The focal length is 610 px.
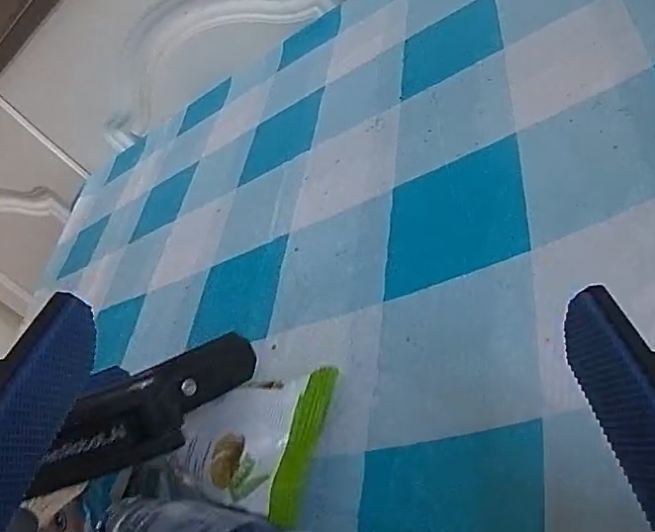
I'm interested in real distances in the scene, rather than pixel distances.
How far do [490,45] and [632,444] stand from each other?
217 mm

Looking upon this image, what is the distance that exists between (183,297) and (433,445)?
18.4cm

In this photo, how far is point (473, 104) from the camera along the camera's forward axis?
24.4cm

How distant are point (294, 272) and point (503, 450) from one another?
0.133 metres

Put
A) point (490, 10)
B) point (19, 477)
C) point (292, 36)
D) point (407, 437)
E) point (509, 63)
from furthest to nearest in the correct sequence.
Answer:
1. point (292, 36)
2. point (490, 10)
3. point (509, 63)
4. point (407, 437)
5. point (19, 477)

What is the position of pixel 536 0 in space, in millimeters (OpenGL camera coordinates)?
(99, 120, -252)

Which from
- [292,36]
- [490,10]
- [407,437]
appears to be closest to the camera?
[407,437]

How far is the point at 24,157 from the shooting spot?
0.597 m

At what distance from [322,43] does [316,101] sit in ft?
0.236

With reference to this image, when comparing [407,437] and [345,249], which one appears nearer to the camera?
[407,437]

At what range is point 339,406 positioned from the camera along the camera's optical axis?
0.663ft

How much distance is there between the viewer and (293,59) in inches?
15.97

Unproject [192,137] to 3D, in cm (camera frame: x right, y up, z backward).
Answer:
(-10.4, 9.6, -45.2)

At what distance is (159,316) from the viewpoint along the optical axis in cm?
32.2

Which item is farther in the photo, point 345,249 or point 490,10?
point 490,10

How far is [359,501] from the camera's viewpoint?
17.4 cm

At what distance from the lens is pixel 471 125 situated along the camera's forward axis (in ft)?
0.776

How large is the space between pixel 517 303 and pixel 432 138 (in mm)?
99

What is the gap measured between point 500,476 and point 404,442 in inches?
1.36

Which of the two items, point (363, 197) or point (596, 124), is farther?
point (363, 197)

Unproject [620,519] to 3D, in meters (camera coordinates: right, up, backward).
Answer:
(0.066, -0.062, -0.121)

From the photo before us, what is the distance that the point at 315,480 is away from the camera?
0.190 m

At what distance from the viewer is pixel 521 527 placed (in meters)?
0.137
